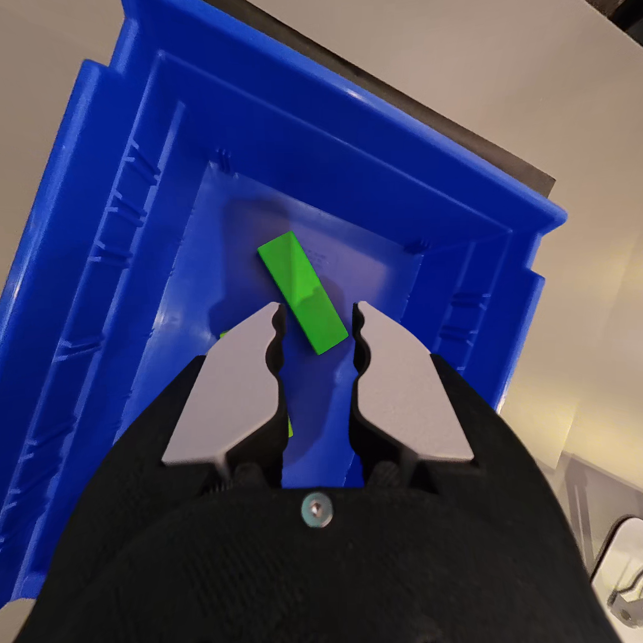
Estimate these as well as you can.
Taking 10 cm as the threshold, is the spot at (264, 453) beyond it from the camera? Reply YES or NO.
NO
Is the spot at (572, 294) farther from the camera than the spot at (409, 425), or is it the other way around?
spot at (572, 294)
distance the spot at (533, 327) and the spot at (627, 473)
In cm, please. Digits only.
28.8
